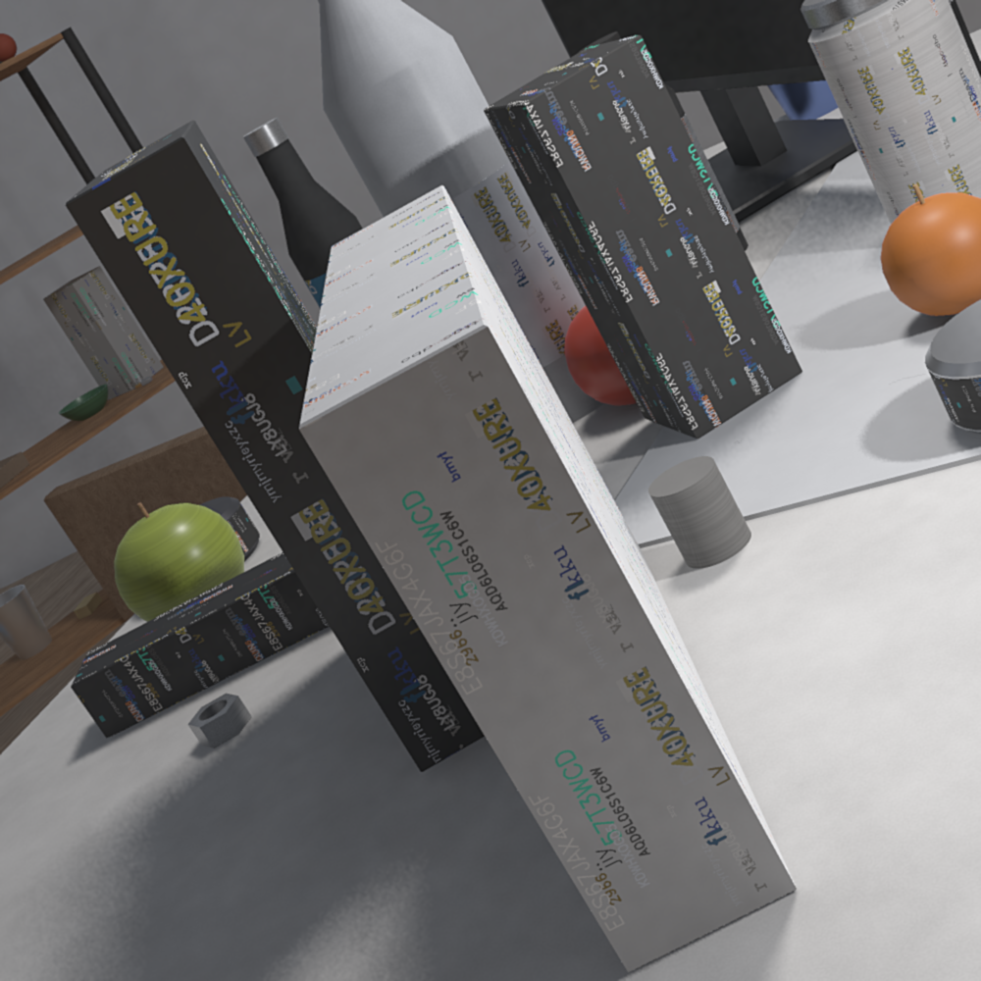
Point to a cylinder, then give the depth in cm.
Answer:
(699, 512), 67.2 cm

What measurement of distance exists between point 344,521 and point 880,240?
48.6 centimetres

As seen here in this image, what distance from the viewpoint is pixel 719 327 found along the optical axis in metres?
0.809

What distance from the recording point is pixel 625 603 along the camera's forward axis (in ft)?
1.404

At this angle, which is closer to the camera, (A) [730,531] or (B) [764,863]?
(B) [764,863]

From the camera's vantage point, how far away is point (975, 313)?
68.1 cm

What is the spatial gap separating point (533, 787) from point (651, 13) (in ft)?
3.096

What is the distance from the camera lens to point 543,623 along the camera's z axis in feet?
1.405

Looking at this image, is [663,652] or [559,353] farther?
[559,353]

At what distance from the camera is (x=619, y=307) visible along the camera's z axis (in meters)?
0.808

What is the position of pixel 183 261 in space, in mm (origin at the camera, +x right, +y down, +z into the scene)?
(-113, -85, 578)

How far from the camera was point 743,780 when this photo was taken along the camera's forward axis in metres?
0.489

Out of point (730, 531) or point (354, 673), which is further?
point (354, 673)

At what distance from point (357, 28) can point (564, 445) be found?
0.488 metres

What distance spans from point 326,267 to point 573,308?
0.988ft

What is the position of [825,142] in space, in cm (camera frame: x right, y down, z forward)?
(26.0, -27.0, 121.4)

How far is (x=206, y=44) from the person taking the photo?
3821 millimetres

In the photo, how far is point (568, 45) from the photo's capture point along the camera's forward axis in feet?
4.919

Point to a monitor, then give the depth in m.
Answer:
(717, 68), 1.194 m
